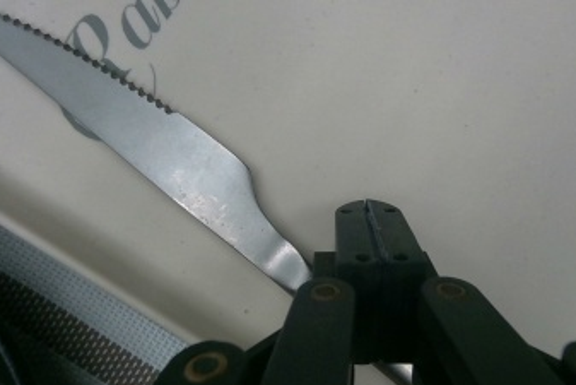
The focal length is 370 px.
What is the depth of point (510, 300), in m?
0.115
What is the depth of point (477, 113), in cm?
11.5
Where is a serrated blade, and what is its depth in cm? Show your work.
Location: (156, 158)
Endpoints: (127, 160), (165, 111)
Apparent size = sqrt((165 - 127)**2 + (160 - 111)**2) = 62 px
Actual size ~ 1.8 cm
Depth = focal length * actual size / apparent size = 370 * 1.8 / 62 = 10.7 cm
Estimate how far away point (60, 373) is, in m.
0.108
